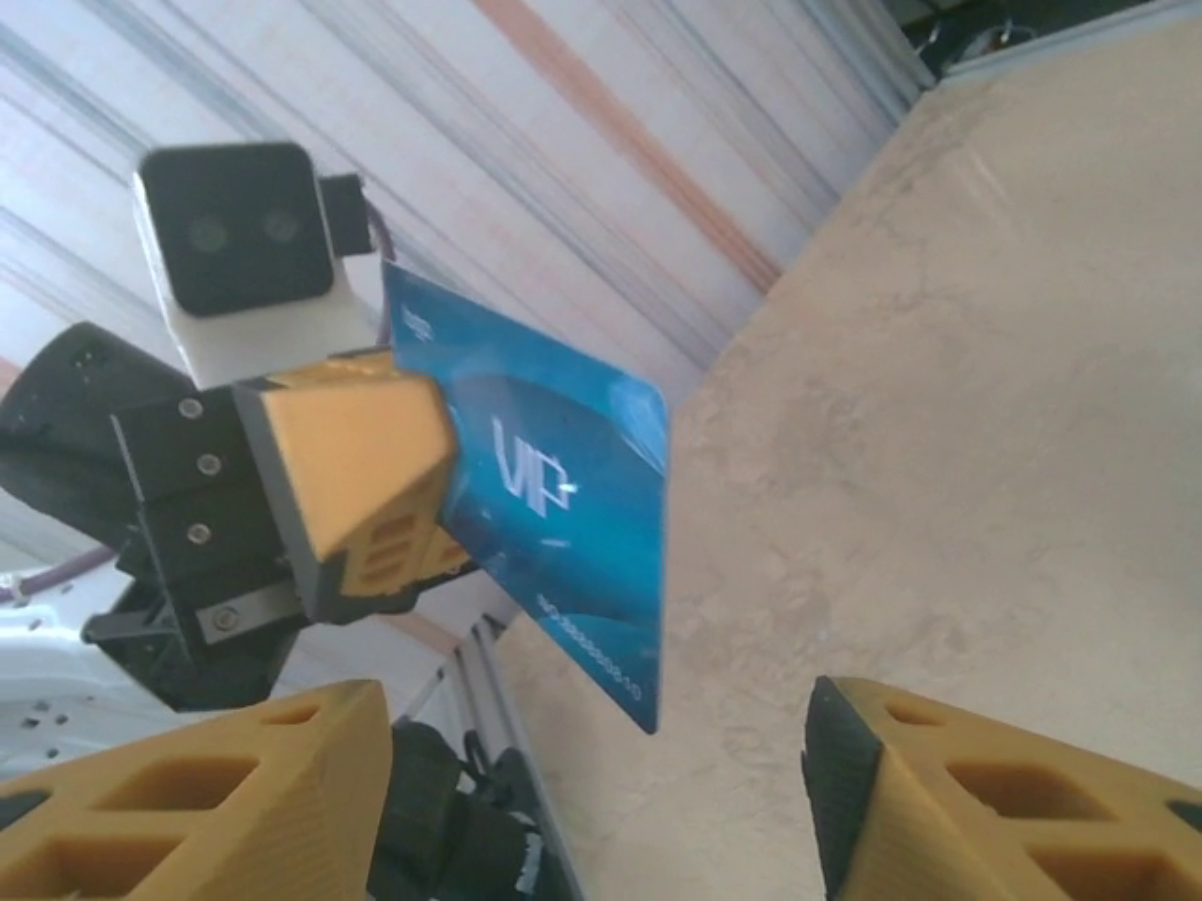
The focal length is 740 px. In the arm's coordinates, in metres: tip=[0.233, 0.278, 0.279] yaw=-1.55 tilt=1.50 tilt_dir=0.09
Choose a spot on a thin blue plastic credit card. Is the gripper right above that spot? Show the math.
Thin blue plastic credit card: pixel (571, 507)
Where the gripper would land: below the picture
Offset right in the picture ≈ 0.007 m
Offset up in the picture ≈ 0.025 m
Picture right, in the arm's axes = (cos(yaw), sin(yaw)) = (cos(-1.55), sin(-1.55)) = (0.021, -1.000)
Picture up, in the arm's axes = (-sin(yaw), cos(yaw)) = (1.000, 0.021)
Move = offset right × picture right + offset up × picture up = 0.007 × (0.021, -1.000) + 0.025 × (1.000, 0.021) = (0.025, -0.006) m
Target = tip + move = (0.233, 0.278) + (0.025, -0.006) = (0.258, 0.272) m
Length of the move = √(0.025² + (-0.006)²) = 0.026 m
Lined up (within 0.02 m)? 0.026 ≥ 0.02, so no
